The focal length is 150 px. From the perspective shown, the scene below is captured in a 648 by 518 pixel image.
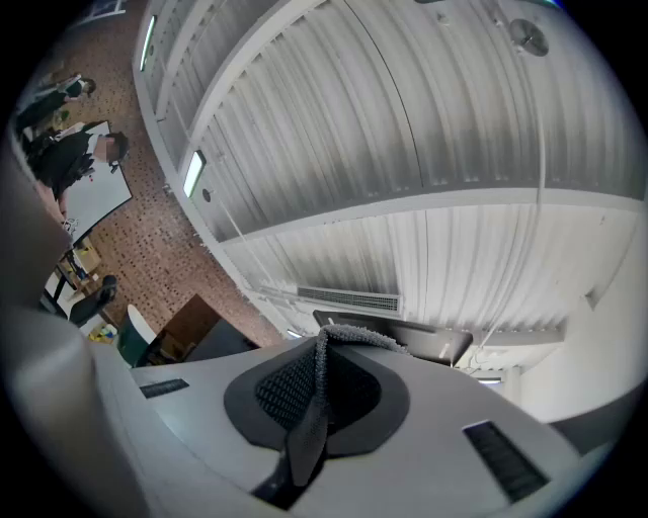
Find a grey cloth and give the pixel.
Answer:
[307,430]

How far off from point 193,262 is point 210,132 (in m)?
2.405

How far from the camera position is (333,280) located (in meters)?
2.211

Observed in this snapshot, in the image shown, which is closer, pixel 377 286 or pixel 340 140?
pixel 340 140

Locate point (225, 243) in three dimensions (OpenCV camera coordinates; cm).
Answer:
(-206.6, -26.2, 284.4)

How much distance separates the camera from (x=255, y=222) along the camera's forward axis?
2216mm

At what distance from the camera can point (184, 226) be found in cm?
238.7

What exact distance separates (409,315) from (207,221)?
160.13 inches

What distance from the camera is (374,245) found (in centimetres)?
156.4

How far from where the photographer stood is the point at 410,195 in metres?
1.009

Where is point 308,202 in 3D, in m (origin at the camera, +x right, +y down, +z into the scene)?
(-0.176, -0.577, 1.597)

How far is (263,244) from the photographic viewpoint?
7.953 ft

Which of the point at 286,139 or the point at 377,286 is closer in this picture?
the point at 286,139

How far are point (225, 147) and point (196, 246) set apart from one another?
2076 mm

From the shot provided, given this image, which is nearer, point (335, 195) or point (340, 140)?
point (340, 140)

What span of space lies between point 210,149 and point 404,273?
125.41 inches

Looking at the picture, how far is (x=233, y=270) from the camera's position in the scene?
324.4cm

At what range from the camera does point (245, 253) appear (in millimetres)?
2752
